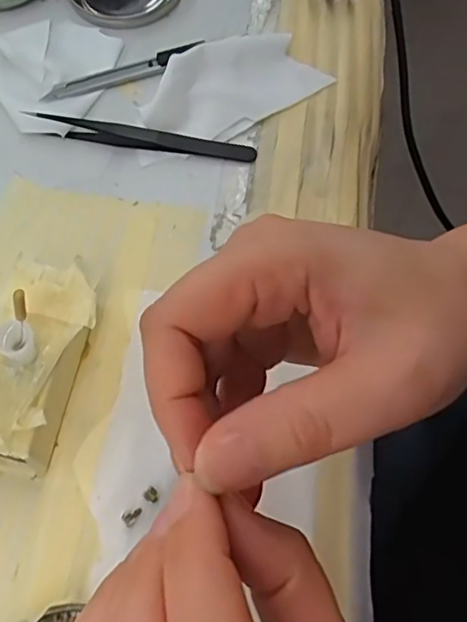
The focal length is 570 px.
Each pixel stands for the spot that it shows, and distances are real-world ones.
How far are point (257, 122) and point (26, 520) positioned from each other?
0.756 ft

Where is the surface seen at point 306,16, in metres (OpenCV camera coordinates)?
(0.046, -0.184, 0.343)

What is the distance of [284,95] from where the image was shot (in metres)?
0.323

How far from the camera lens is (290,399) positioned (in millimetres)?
152

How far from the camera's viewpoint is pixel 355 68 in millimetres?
333

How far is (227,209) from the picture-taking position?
0.296 m

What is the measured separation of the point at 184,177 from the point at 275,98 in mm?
73

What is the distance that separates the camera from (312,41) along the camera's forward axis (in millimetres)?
333

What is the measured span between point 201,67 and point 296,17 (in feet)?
0.264

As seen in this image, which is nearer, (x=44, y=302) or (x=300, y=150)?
(x=44, y=302)

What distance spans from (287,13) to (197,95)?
9.7 cm

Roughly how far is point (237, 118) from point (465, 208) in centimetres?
140.3

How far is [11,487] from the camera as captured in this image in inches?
9.27

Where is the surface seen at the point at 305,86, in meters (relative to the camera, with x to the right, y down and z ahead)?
(0.042, -0.132, 0.326)

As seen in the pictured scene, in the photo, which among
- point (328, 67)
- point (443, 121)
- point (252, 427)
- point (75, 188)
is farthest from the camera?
point (443, 121)

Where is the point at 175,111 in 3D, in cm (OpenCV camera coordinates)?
(-3.2, -11.2, 30.6)

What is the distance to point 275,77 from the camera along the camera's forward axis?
1.064 feet

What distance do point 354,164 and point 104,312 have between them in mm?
157

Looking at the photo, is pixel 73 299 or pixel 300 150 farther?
pixel 300 150

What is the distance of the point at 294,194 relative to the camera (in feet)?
0.981

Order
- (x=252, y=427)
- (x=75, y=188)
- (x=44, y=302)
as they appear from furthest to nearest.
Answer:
(x=75, y=188)
(x=44, y=302)
(x=252, y=427)

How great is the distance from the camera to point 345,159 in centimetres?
31.2

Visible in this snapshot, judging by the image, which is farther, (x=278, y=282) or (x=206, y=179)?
(x=206, y=179)
